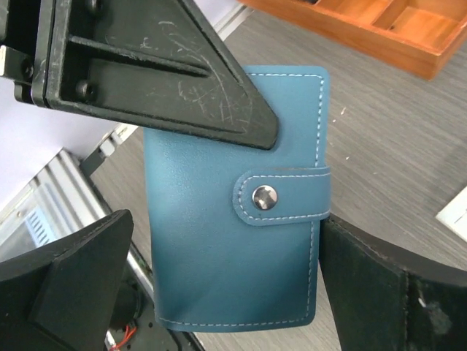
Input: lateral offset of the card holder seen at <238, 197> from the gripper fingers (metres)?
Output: right 0.007 m
